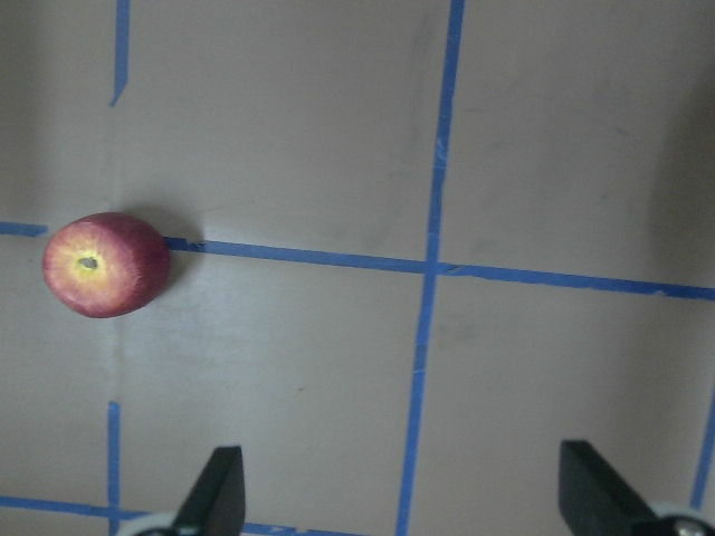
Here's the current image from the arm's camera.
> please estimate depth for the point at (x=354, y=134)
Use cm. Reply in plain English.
That's 38.8 cm.
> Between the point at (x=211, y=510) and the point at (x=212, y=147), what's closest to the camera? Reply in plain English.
It's the point at (x=211, y=510).
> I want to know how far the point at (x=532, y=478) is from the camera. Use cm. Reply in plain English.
Around 42.8 cm.
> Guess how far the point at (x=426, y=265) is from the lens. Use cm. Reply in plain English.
Estimated at 40.2 cm.
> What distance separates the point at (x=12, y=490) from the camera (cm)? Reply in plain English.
The point at (x=12, y=490) sits about 44.6 cm away.
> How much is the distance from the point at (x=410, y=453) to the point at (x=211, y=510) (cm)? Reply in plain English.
Close to 33.7 cm.
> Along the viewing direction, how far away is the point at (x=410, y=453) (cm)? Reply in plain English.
42.8 cm or so.
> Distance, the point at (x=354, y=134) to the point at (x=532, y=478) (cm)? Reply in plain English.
Just about 31.3 cm.
